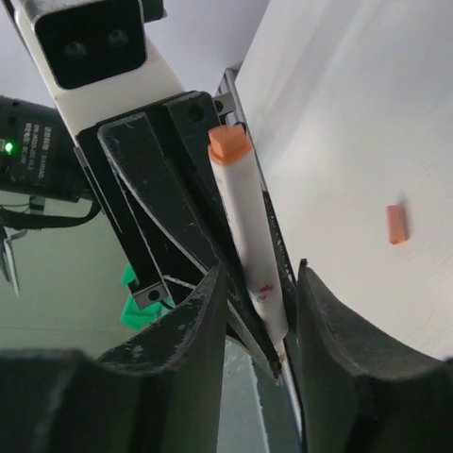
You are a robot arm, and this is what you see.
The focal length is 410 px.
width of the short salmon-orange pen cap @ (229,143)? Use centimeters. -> 1.2 centimeters wide.
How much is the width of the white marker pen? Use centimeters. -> It's about 1.2 centimeters across.
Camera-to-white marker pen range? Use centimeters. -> 11.2 centimeters.
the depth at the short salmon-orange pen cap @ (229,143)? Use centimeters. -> 11.0 centimeters or so.
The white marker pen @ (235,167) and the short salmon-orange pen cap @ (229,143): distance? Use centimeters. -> Roughly 0.7 centimeters.
